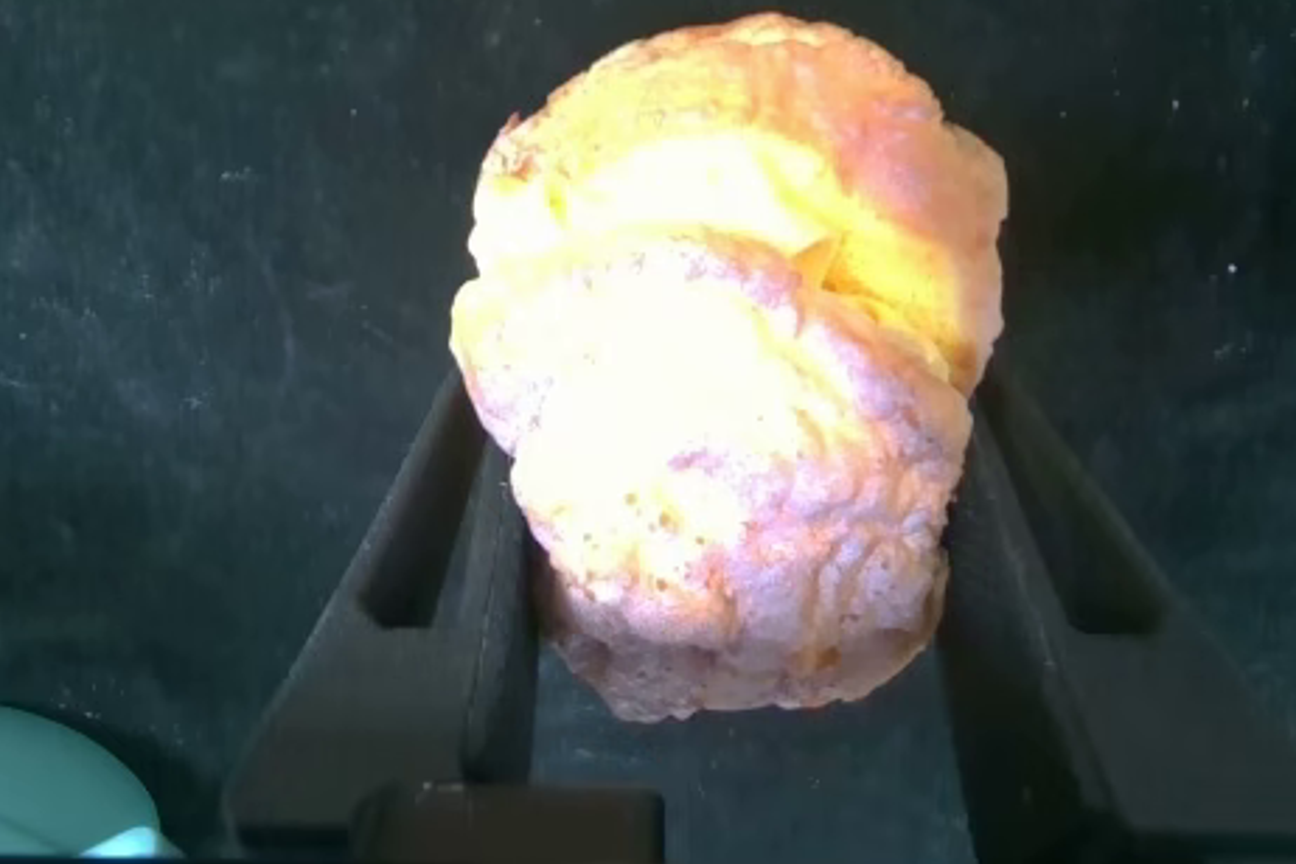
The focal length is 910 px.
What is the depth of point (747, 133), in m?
0.082
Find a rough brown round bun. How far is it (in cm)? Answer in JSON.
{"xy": [727, 309], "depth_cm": 7.8}
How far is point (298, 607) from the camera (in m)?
0.154
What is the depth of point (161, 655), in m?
0.161
